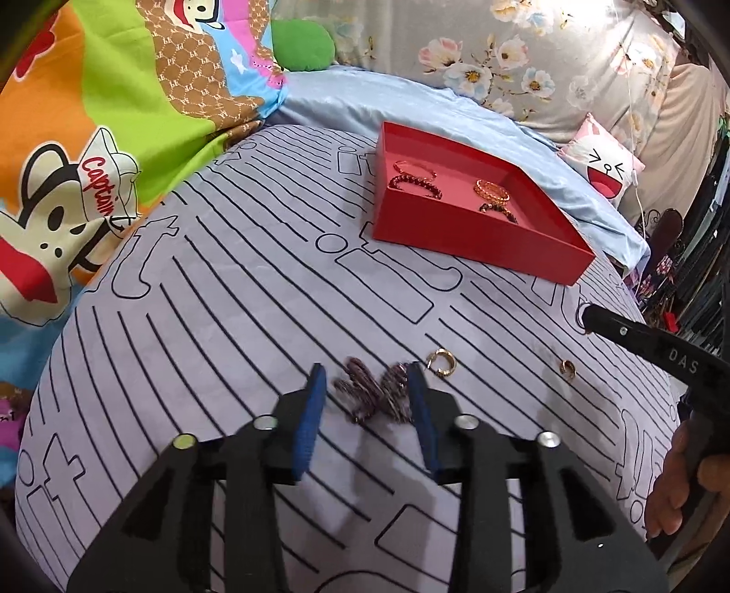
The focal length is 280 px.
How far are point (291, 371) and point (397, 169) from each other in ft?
0.988

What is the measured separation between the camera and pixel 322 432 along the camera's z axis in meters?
0.127

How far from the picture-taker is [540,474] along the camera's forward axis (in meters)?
0.053

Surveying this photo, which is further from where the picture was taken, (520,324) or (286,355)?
(520,324)

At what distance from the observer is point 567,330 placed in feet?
0.712

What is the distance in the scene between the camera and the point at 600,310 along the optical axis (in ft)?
0.475

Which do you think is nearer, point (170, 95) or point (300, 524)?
point (300, 524)

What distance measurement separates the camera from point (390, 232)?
0.744 ft

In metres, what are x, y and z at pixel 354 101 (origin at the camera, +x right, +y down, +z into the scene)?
(-0.021, -0.398, 0.473)

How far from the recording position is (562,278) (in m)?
0.254

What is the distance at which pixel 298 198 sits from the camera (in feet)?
0.830

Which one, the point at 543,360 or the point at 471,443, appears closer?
the point at 471,443

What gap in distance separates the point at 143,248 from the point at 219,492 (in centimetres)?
18.5

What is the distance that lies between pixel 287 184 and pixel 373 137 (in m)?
0.321

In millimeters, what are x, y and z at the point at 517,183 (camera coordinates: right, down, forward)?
(250, -185, 385)

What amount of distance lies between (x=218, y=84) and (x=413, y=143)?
35.0 cm

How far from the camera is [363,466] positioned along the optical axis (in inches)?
4.69
